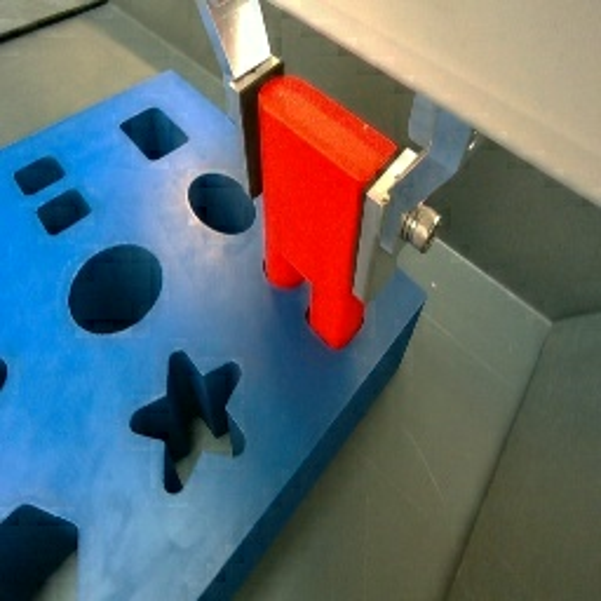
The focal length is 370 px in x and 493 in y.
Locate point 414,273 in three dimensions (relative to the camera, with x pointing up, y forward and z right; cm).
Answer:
(1.4, 26.4, 8.7)

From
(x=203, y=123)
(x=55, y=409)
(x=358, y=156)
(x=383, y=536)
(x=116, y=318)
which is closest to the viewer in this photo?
(x=358, y=156)

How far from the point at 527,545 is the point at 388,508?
0.06 meters

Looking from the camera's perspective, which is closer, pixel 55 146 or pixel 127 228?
pixel 127 228

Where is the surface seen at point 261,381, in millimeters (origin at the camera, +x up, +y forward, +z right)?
(-27, 160, -14)

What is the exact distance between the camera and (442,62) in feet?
0.23

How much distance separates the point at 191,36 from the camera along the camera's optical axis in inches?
15.43

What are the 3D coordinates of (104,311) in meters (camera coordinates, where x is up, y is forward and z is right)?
(-0.005, 0.206, -0.107)

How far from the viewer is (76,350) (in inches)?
6.33

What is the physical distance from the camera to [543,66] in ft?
0.20

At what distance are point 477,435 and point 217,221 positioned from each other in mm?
189

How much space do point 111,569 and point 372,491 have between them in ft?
0.40

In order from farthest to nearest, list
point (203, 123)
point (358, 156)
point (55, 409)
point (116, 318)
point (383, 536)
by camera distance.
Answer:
point (203, 123)
point (116, 318)
point (383, 536)
point (55, 409)
point (358, 156)

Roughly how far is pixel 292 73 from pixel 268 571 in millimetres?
273

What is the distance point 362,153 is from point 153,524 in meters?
0.12

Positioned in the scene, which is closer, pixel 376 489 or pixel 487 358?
pixel 376 489

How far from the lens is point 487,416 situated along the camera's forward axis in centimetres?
21.4

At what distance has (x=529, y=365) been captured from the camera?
233 mm

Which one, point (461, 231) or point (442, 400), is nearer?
point (442, 400)

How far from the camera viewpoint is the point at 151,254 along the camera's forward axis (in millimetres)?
192

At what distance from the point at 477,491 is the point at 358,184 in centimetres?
15.4

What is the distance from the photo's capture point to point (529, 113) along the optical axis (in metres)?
0.06

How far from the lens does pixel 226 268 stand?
0.19 metres
